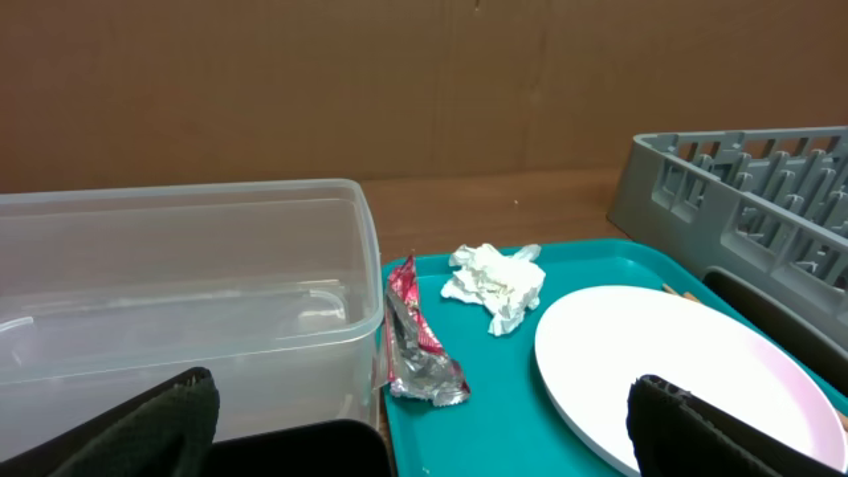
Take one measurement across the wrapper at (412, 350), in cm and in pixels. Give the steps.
Physical size ≈ 9.6 cm
Endpoints: (386, 288), (436, 405)
Size in pixels = √((436 − 386)² + (405 − 288)²) = 127 px
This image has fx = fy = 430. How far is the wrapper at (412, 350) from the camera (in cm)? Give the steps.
Distance = focal length × physical size ÷ size in pixels = 430 × 9.6 ÷ 127 = 32.5 cm
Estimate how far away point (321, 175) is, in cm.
60.0
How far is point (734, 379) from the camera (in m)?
0.31
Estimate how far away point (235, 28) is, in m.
0.49
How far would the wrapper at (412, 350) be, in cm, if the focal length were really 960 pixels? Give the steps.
Distance = focal length × physical size ÷ size in pixels = 960 × 9.6 ÷ 127 = 72.6 cm
